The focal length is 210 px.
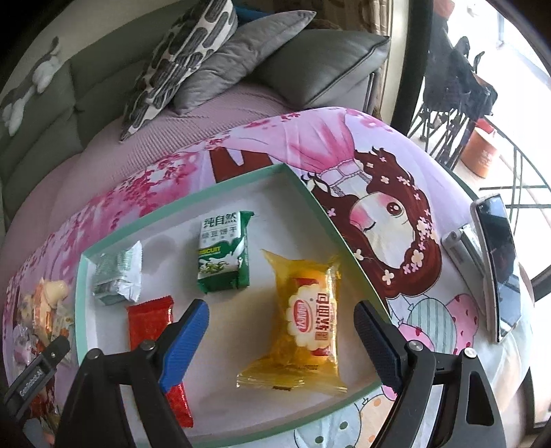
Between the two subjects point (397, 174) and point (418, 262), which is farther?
point (397, 174)

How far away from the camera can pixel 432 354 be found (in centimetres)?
5.3

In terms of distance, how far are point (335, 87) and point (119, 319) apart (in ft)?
1.784

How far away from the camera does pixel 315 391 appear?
12.5 cm

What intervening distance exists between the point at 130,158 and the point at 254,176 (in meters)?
0.315

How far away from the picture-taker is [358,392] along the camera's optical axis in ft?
0.372

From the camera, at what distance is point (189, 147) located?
337 millimetres

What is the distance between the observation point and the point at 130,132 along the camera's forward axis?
0.393 metres

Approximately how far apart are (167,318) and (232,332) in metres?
0.060

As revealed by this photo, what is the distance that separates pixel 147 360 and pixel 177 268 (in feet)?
0.504

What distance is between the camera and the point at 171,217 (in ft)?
0.743

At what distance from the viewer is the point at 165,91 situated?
1.206ft

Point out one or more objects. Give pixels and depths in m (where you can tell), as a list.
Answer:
- red wafer pack (151,317): 0.157 m
- green biscuit pack (223,255): 0.174 m
- silver-green pack (117,272): 0.172 m
- stand (468,264)
- yellow bread pack (313,317): 0.120 m

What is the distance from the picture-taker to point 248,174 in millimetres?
232

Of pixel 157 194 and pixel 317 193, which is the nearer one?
pixel 317 193

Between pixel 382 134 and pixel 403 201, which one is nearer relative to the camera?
pixel 403 201

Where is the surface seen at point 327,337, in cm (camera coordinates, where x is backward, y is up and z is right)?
(-11.3, -6.8, 3.2)

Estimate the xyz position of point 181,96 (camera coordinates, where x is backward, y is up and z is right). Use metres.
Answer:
(-0.396, 0.303, -0.218)
